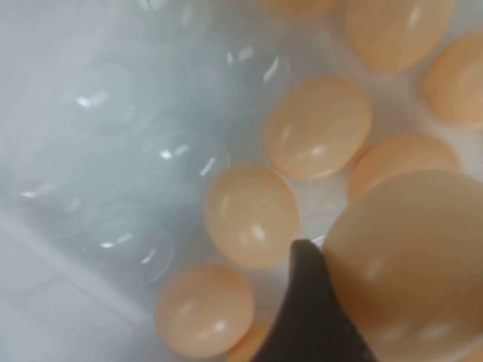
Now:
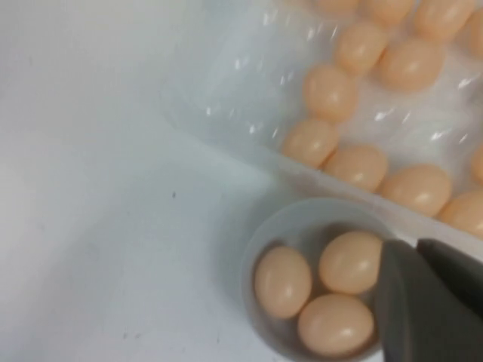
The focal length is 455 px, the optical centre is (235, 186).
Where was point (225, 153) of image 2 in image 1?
[70, 256]
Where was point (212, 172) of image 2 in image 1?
[48, 285]
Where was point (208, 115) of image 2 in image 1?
[43, 179]
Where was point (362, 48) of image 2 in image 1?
[315, 145]
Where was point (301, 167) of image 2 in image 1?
out of view
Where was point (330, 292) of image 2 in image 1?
out of view
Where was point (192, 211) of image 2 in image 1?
[15, 347]
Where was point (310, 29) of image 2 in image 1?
[233, 37]
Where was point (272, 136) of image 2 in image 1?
[149, 244]
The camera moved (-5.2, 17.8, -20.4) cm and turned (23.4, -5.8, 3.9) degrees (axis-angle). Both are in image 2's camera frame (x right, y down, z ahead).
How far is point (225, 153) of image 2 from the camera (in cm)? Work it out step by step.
Match in image 1: (70, 256)
Lens distortion: small
Corrected for the turn = (70, 256) rotated by (-23.4, 5.8, -3.9) degrees = (111, 477)
Parallax in y = 477 − 153 = 324 px
Pixels from centre = 477 − 186 = 291 px
Depth = (focal length × move down − pixels from centre × move ahead) / parallax = (455 × 17.8 − 291 × (-20.4)) / 324 = (8099 − (-5936.4)) / 324 = 14035.4 / 324 = 43.3 cm
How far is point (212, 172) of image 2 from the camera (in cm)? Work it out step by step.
Match in image 1: (48, 285)
Lens distortion: small
Corrected for the turn = (48, 285) rotated by (-23.4, 5.8, -3.9) degrees = (84, 518)
Parallax in y = 518 − 172 = 346 px
Pixels from centre = 518 − 186 = 332 px
Depth = (focal length × move down − pixels from centre × move ahead) / parallax = (455 × 17.8 − 332 × (-20.4)) / 346 = (8099 − (-6772.8)) / 346 = 14871.8 / 346 = 43.0 cm
